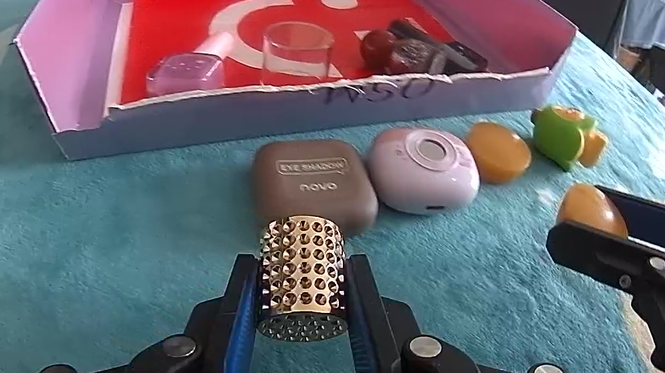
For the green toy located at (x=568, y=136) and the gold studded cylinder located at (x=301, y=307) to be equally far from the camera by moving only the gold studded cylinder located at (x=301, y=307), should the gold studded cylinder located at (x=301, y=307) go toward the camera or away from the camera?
away from the camera
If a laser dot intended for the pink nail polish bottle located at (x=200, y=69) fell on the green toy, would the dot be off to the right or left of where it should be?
right
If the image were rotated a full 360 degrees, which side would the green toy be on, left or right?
right
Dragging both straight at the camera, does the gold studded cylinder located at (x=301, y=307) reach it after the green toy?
no
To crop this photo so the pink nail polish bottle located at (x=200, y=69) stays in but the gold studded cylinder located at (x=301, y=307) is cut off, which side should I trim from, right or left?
right
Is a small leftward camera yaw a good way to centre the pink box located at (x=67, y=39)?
yes
